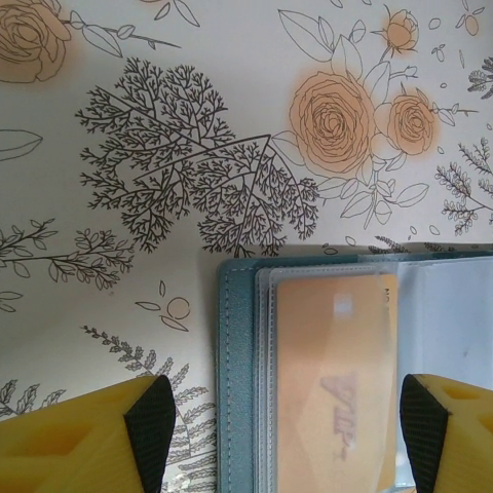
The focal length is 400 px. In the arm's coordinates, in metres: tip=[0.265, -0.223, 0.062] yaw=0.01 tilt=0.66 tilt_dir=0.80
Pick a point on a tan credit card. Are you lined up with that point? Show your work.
Tan credit card: pixel (335, 323)
Where the gripper would land, going straight down: (223, 353)
Error right in the image: about 0.040 m
Error up in the image: about 0.007 m
Image right, in the arm's axes = (cos(yaw), sin(yaw)) = (cos(0.01), sin(0.01)) = (1.000, 0.010)
Image up, in the arm's axes = (-sin(yaw), cos(yaw)) = (-0.010, 1.000)
Move = error right * image right + error up * image up = 0.040 * (1.000, 0.010) + 0.007 * (-0.010, 1.000) = (0.040, 0.007) m
Target = tip + move = (0.265, -0.223) + (0.040, 0.007) = (0.305, -0.216) m
Length of the move = sqrt(0.040^2 + 0.007^2) = 0.041 m
Lined up (within 0.02 m)? 0.041 >= 0.02, so no
